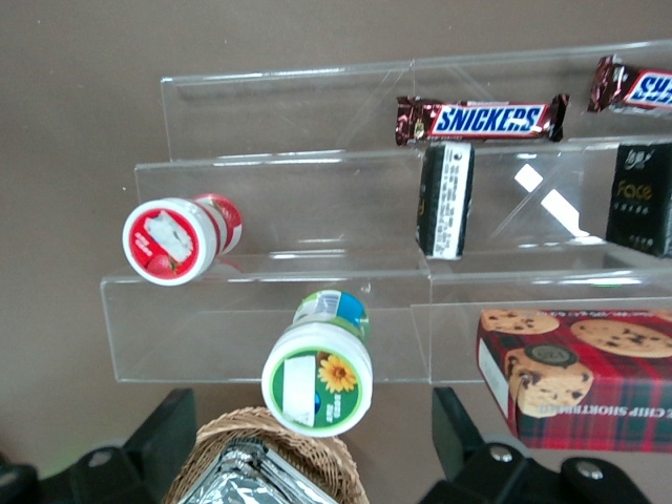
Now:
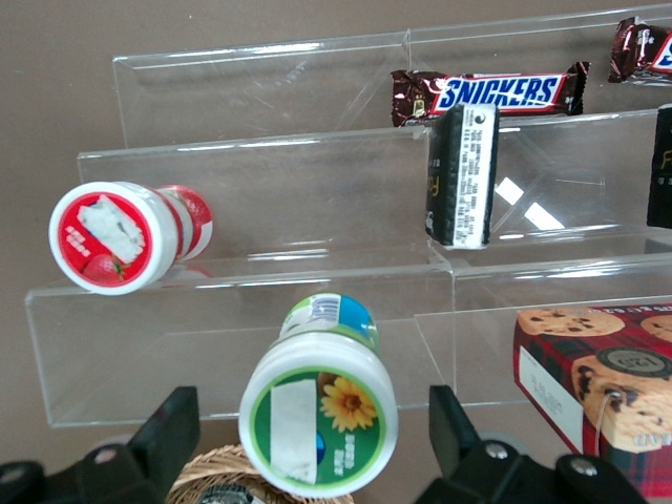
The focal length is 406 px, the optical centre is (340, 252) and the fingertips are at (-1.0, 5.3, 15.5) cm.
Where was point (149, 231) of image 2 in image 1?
[196, 239]
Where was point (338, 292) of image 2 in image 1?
[340, 289]
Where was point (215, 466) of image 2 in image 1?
[238, 422]
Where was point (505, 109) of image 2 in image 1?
[493, 134]
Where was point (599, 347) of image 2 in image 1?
[529, 342]
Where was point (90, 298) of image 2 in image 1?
[151, 286]
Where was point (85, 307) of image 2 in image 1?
[145, 292]
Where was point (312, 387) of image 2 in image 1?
[312, 361]
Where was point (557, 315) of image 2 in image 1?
[510, 315]
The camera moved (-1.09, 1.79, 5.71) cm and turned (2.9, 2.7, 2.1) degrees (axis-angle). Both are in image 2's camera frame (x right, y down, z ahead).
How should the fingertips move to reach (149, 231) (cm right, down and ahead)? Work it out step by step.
Same point in image 1: (196, 239)
Lens distortion: small
Corrected for the turn = (196, 239) rotated by (-2.9, -2.7, -2.1) degrees = (174, 265)
Shift in y = 265 - 231 = 34 px
Pixels from centre = 265 - 252 = 13 px
Depth = (focal length * move down - pixels from centre * move ahead) / shift = (406 * 1.79 - 13 * 5.71) / 34 = (726.74 - 74.23) / 34 = 652.51 / 34 = 19.2 cm
Right of the camera = (x - centre x) * depth / focal length = (149 - 340) * 19.2 / 406 = -9.0 cm
Down from the camera = (y - centre y) * depth / focal length = (231 - 252) * 19.2 / 406 = -1.0 cm
From the fingertips = (right, down, depth) - fingertips = (-9.0, -1.0, 19.2) - (-1.0, 5.3, 15.5) = (-8.0, -6.3, 3.7) cm
Between the fingers? no
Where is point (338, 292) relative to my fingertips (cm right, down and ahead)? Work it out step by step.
Same point in image 1: (340, 289)
Lens distortion: small
Corrected for the turn = (340, 289) rotated by (-2.9, -2.7, -2.1) degrees = (323, 310)
Shift in y = 310 - 292 = 18 px
Pixels from centre = 310 - 252 = 58 px
Depth = (focal length * move down - pixels from centre * move ahead) / shift = (406 * 1.79 - 58 * 5.71) / 18 = (726.74 - 331.18) / 18 = 395.56 / 18 = 22.0 cm
Right of the camera = (x - centre x) * depth / focal length = (338 - 340) * 22.0 / 406 = -0.1 cm
Down from the camera = (y - centre y) * depth / focal length = (292 - 252) * 22.0 / 406 = 2.2 cm
From the fingertips = (right, down, depth) - fingertips = (-0.1, 2.2, 22.0) - (-1.0, 5.3, 15.5) = (0.9, -3.1, 6.5) cm
Between the fingers? no
